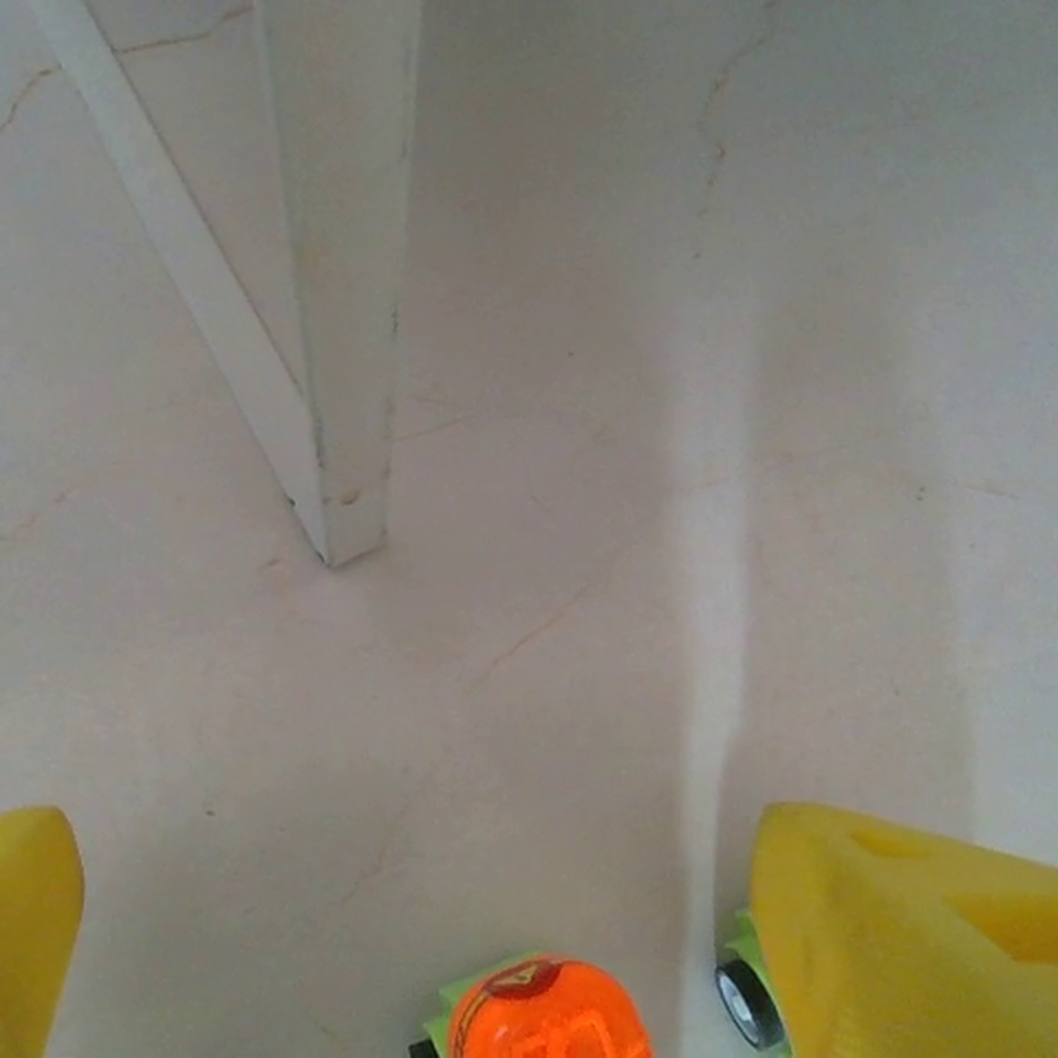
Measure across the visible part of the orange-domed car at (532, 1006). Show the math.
Real span ≈ 2.6 cm
Opposite edges: (446, 1006), (635, 1006)
Apparent span = 635 − 446 = 189 px
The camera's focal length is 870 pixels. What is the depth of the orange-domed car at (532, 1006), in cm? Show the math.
Distance from the camera = focal length × real span / apparent span = 870 × 2.6 / 189 = 12.0 cm
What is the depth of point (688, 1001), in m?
0.145
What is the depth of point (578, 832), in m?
0.152
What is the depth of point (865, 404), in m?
0.185
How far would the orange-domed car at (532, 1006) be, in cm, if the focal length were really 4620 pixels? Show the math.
Distance from the camera = focal length × real span / apparent span = 4620 × 2.6 / 189 = 63.6 cm
